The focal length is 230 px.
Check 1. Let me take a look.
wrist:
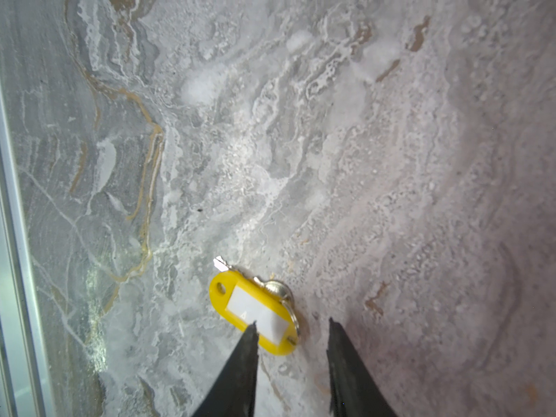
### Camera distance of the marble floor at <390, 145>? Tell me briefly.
Its depth is about 8.9 cm.

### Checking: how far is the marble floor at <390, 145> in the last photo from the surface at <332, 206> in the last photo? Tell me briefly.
roughly 3.2 cm

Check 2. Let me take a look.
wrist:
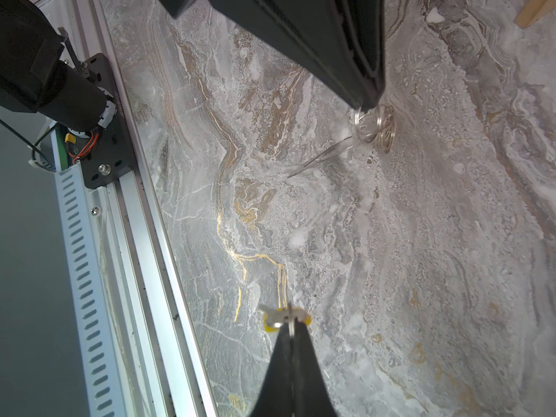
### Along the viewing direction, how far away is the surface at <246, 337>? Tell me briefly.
Close to 23.6 cm.

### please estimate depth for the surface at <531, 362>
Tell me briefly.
I'd estimate 17.7 cm.

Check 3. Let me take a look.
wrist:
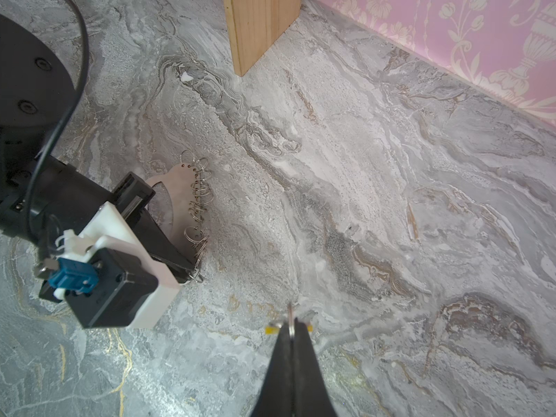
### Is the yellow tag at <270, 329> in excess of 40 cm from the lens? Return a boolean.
False

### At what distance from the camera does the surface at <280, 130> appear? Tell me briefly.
That's 35.8 cm.

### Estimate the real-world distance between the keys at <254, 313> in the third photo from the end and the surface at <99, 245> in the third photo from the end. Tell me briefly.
I'd say 9.9 cm.

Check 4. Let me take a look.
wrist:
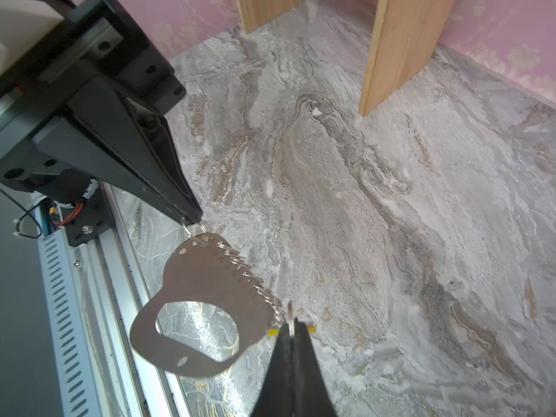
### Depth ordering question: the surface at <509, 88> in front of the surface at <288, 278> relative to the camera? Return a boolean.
False

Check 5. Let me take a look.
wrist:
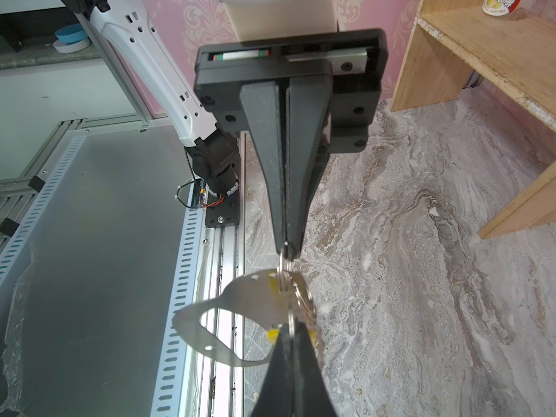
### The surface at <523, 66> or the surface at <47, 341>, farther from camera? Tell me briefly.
The surface at <47, 341> is deeper.

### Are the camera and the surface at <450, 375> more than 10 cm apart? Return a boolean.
True

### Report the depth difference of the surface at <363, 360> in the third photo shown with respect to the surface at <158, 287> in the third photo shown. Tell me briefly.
The gap is 10.1 cm.

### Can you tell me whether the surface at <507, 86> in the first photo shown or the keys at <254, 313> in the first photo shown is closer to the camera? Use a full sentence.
The surface at <507, 86> in the first photo shown is closer.

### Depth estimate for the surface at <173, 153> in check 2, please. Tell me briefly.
Somewhere near 30.5 cm.

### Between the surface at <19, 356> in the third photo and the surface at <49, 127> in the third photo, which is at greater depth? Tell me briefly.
I think the surface at <19, 356> in the third photo.

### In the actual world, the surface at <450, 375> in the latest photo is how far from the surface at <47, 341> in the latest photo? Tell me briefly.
It's about 63.0 cm.

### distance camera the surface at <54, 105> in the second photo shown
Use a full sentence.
The camera is 28.0 cm from the surface at <54, 105> in the second photo shown.

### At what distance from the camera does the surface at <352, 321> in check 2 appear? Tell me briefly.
Approximately 21.5 cm.

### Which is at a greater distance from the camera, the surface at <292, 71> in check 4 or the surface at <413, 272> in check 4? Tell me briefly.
The surface at <292, 71> in check 4 sits farther back.

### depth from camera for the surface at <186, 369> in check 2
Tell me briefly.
24.5 cm from the camera.

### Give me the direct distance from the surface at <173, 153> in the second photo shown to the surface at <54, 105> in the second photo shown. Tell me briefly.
Roughly 13.1 cm.

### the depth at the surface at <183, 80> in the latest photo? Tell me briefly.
It's roughly 38.5 cm from the lens.

